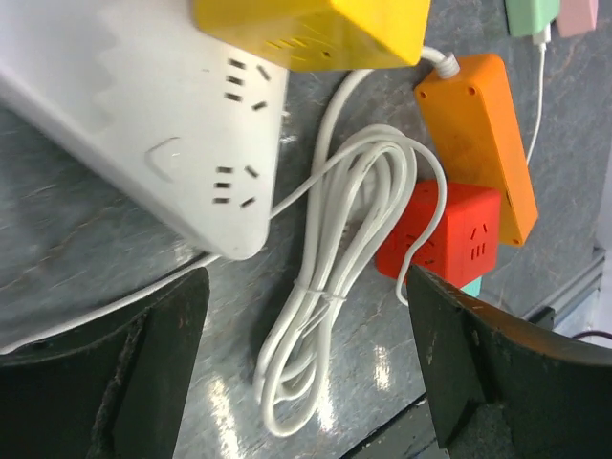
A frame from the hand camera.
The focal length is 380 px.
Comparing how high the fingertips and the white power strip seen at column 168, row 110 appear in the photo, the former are lower.
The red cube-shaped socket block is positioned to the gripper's right.
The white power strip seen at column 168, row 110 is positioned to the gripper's left.
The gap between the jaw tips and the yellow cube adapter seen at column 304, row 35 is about 87mm.
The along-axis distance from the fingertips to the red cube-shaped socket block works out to 56mm.
